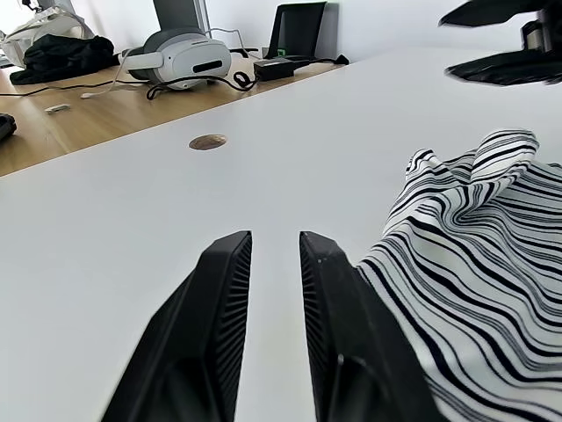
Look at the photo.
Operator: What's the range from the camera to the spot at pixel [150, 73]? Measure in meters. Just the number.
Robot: 0.582
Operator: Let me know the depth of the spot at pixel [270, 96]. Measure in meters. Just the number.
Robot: 0.534
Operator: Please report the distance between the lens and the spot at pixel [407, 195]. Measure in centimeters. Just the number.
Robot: 21.4
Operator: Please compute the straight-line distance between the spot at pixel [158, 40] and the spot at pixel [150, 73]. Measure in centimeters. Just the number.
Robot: 6.7
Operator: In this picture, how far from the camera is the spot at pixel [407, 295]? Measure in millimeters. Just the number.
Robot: 144
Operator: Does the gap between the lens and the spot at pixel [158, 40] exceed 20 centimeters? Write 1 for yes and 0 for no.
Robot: 1
